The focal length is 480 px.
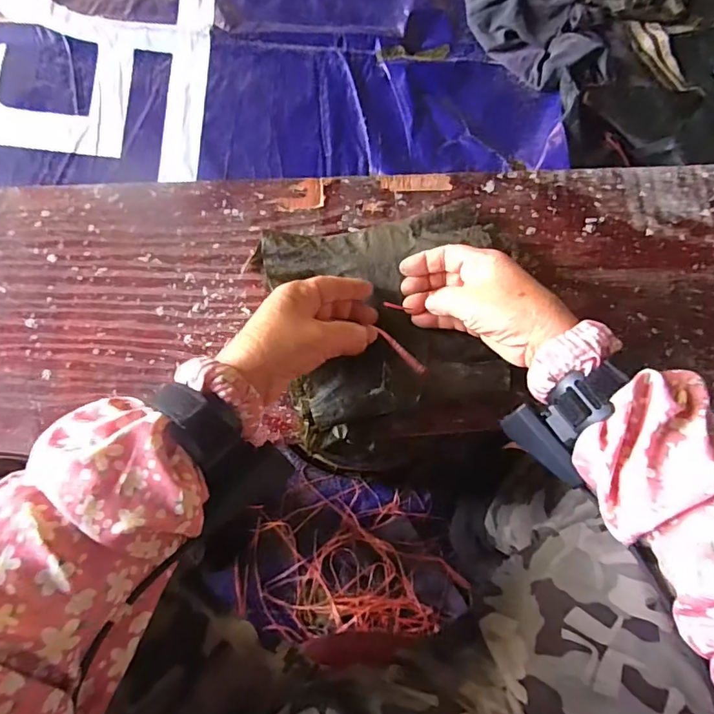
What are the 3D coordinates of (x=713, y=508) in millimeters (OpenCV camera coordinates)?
(194, 82, 259)

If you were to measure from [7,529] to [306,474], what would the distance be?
51.5 cm

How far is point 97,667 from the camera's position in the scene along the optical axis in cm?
28.0

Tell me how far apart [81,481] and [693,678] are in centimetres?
38.7

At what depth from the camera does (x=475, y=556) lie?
65.5 centimetres

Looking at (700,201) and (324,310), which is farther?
(700,201)

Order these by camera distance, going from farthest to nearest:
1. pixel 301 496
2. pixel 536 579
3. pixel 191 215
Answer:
pixel 301 496
pixel 191 215
pixel 536 579

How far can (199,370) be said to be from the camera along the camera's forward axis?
30.0cm

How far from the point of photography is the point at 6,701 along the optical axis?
0.214 metres

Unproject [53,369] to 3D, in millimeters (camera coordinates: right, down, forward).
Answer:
(-259, 11, 416)

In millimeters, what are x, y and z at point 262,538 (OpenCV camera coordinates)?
(-138, 267, 708)

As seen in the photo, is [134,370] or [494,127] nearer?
[134,370]

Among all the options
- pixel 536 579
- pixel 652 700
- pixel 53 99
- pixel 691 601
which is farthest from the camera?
pixel 53 99

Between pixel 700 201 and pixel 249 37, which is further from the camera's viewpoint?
pixel 249 37

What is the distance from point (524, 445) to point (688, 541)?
0.117 meters

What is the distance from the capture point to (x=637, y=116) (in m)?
0.882

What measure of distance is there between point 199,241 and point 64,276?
4.73 inches

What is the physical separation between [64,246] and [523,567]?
1.636ft

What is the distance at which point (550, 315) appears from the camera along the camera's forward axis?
324mm

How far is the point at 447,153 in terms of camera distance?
860 mm

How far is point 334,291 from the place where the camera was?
38.9 cm

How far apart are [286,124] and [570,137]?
19.26 inches

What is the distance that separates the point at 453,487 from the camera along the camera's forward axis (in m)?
0.740
